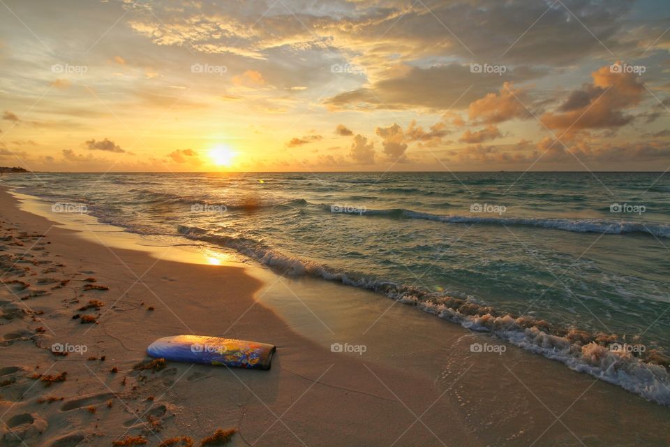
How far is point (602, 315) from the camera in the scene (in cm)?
732

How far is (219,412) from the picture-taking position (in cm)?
409

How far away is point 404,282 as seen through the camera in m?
9.24

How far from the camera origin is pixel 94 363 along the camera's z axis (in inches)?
186

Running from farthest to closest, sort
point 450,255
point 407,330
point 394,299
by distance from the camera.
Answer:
point 450,255, point 394,299, point 407,330

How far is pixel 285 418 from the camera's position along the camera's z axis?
4.10m

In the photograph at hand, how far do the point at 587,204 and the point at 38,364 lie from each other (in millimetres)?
35996

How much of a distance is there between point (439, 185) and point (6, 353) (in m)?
52.0

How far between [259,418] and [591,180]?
77900mm

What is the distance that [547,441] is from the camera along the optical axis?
393cm

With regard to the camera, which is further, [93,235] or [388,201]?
[388,201]

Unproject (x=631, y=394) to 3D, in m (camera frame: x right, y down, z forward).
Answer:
(4.43, 2.55, 4.88)

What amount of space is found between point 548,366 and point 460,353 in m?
1.42

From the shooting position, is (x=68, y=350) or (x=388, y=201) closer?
(x=68, y=350)

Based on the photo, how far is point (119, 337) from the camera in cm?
559

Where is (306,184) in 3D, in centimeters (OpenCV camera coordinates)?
(-533, -730, 6150)

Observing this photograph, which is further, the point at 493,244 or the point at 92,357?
the point at 493,244

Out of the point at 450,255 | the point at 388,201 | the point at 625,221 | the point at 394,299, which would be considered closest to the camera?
the point at 394,299

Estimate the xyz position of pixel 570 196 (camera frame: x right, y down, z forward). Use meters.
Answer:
(24.62, -2.81, 34.09)

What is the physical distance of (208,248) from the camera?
13656mm

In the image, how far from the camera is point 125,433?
3.59m

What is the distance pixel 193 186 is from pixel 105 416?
58.9 metres

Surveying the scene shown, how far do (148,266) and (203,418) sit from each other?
762 cm
